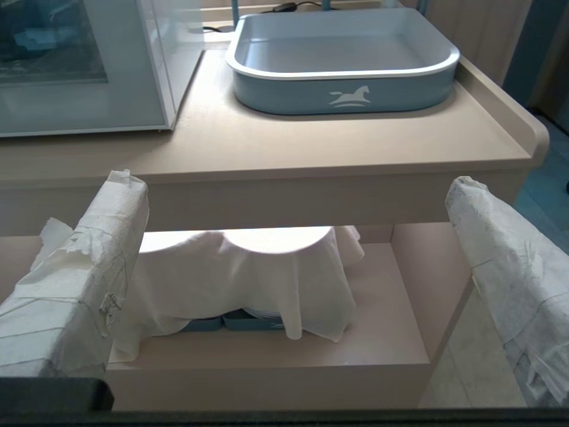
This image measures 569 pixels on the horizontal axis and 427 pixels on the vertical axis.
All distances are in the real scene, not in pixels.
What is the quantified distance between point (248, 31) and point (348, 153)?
422 millimetres

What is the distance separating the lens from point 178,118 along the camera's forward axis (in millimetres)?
541

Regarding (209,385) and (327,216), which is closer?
(327,216)

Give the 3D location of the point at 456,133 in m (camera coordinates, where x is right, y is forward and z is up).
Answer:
(0.218, 0.501, 0.102)

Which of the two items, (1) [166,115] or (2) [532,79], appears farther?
(2) [532,79]

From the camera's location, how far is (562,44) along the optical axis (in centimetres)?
216.9

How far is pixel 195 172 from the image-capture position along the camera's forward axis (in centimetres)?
45.1

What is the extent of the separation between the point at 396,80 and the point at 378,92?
0.027m

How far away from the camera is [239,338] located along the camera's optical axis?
826 mm

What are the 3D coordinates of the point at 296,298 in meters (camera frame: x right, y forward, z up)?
(0.021, 0.719, -0.157)

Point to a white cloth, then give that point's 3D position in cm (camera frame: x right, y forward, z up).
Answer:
(236,279), at (-9.2, 72.4, -12.3)

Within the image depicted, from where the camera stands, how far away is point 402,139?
1.621ft

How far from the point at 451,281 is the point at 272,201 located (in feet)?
1.263

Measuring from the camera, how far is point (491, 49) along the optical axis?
1.059m

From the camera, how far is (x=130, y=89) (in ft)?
1.525

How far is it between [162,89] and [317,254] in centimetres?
39.4

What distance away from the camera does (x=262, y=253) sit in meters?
0.688

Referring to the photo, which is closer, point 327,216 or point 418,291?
point 327,216
